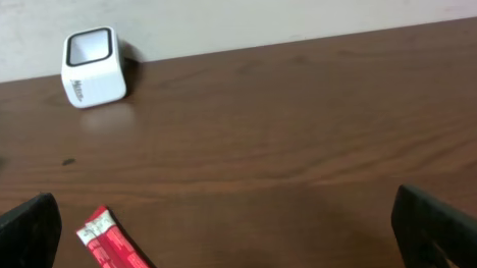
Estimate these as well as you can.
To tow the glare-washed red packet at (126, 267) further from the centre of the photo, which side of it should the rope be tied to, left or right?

left

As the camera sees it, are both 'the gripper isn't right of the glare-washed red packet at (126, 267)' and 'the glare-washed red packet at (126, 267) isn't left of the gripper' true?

no

